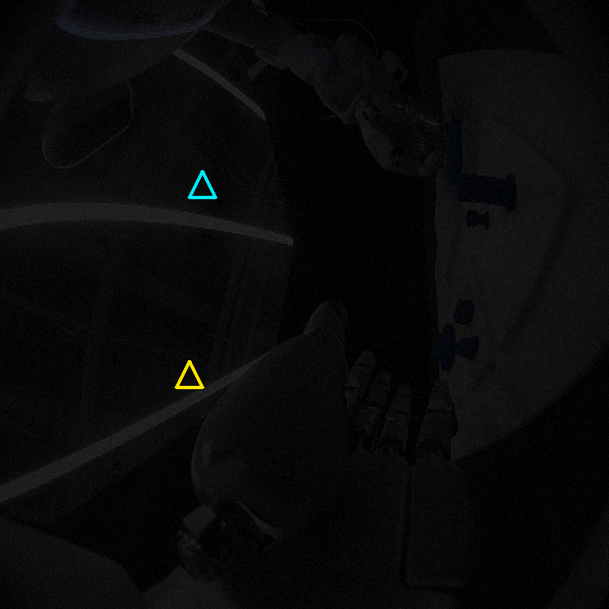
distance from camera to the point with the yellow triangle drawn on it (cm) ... 206
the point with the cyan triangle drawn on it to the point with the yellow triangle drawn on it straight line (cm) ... 194
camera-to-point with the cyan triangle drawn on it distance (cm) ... 225
